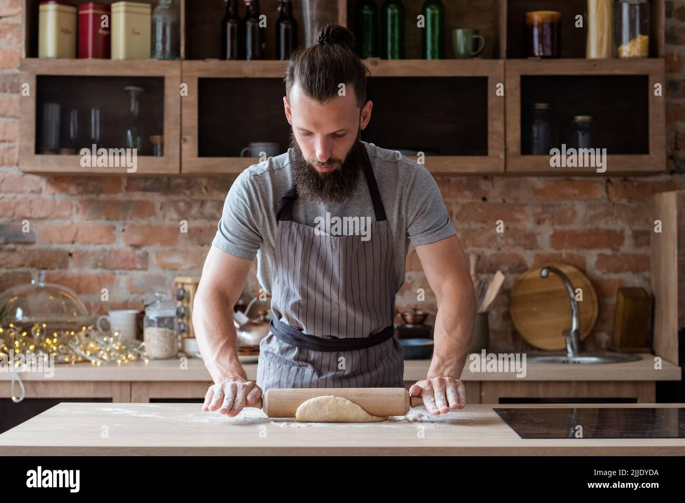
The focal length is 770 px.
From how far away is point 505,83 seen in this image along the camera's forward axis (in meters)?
2.83

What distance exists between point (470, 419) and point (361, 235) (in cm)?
53

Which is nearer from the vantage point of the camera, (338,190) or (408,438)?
(408,438)

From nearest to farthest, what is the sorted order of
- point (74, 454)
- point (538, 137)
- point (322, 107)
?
point (74, 454) < point (322, 107) < point (538, 137)

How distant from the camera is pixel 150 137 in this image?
288cm

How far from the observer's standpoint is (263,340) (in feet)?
6.61

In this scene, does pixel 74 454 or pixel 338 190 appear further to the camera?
pixel 338 190

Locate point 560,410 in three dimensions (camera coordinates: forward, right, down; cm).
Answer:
(171, 48, 35)

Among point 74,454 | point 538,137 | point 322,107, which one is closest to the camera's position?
point 74,454

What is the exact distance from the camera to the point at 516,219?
124 inches

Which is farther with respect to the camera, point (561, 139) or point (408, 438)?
point (561, 139)

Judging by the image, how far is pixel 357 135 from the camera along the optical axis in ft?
6.17

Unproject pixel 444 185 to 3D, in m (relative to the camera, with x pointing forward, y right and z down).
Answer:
(3.15, 0.42, -0.27)

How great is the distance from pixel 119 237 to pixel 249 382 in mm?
1754

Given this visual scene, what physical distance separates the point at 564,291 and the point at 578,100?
750 millimetres

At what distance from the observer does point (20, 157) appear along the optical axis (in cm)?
282

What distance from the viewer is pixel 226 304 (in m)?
1.84

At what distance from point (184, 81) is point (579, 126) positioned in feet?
4.83

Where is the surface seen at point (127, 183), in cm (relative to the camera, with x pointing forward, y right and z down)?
(318, -88, -28)

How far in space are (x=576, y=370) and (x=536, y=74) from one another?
3.54 ft

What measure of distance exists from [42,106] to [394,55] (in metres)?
1.32

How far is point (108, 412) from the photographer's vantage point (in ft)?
5.46

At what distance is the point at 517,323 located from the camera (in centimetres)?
310
